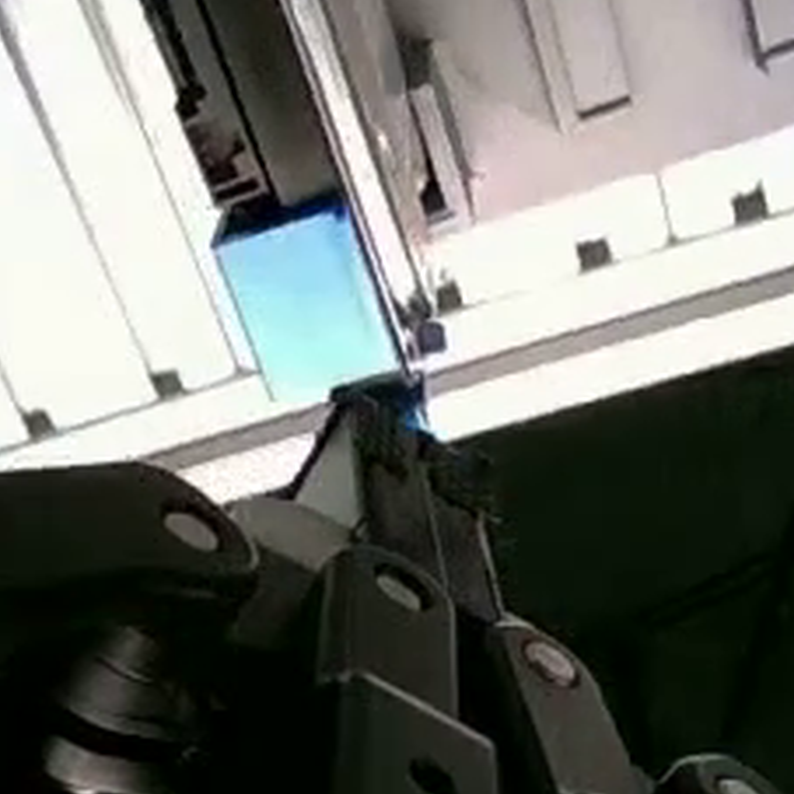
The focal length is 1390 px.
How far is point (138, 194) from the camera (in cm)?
35.7
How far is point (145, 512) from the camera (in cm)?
11.3
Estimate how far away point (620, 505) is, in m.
1.32
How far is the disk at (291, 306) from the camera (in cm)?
20.3
